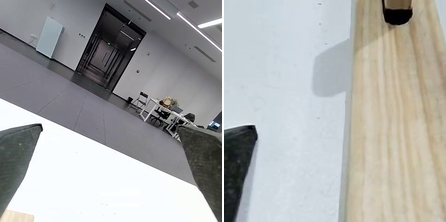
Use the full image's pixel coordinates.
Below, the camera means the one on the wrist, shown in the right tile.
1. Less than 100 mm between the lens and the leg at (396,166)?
yes
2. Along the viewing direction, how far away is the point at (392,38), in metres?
The camera is 0.092 m from the point at (392,38).
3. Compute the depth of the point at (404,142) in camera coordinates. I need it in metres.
It's about 0.070 m away.
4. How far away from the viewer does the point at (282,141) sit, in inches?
Depth: 4.0 in.
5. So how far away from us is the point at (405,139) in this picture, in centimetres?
Estimated at 7.0 cm.
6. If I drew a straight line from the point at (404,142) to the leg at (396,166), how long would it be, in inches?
My estimate is 0.3 in.
